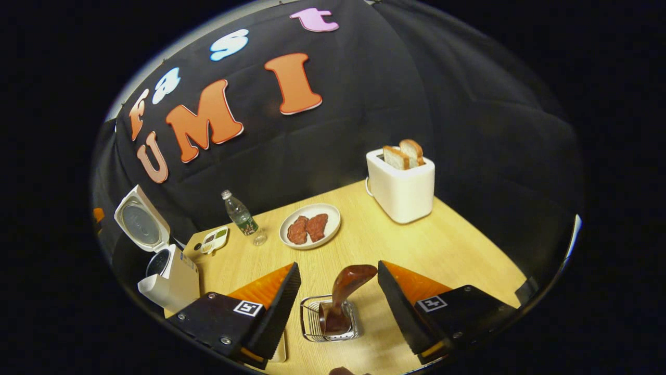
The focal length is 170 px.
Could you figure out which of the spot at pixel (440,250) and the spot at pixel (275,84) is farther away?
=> spot at pixel (275,84)
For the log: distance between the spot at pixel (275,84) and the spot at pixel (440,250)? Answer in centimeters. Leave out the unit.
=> 72.7
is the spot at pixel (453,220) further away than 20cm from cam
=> Yes
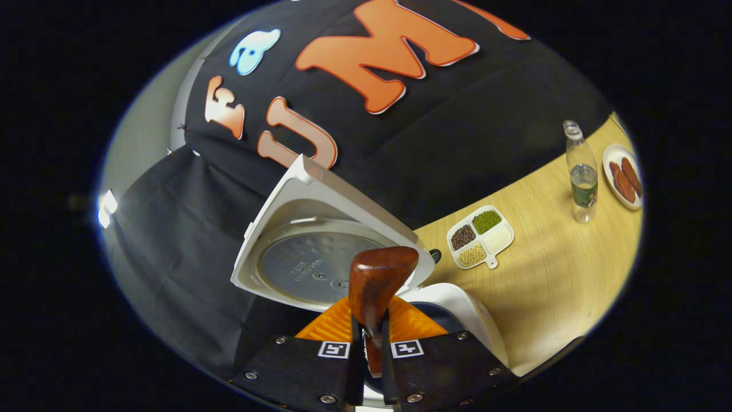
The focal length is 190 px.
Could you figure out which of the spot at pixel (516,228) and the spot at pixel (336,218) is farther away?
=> spot at pixel (516,228)
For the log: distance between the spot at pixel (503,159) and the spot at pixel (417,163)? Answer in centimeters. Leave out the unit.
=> 24.1
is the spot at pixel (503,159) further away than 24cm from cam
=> Yes
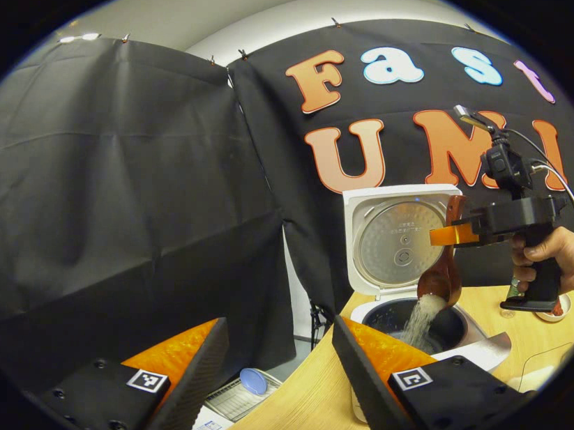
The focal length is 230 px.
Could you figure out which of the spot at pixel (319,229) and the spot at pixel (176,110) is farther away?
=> spot at pixel (319,229)
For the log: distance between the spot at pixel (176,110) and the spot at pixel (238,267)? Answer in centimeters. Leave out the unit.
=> 69.5
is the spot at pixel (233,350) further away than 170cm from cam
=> No
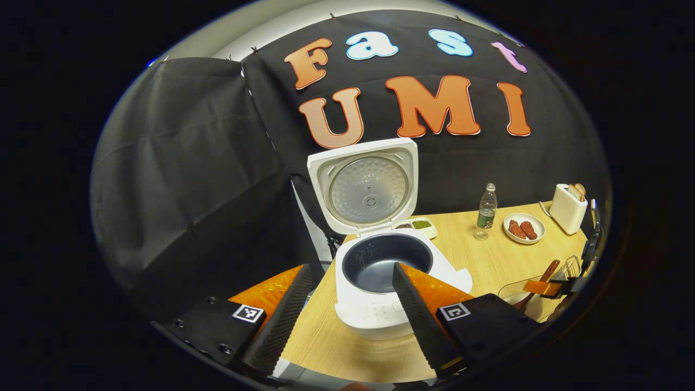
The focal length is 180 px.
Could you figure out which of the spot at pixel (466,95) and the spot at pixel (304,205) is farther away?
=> spot at pixel (304,205)
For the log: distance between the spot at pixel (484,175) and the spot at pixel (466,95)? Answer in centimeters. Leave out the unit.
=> 38.6
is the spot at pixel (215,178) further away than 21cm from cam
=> Yes
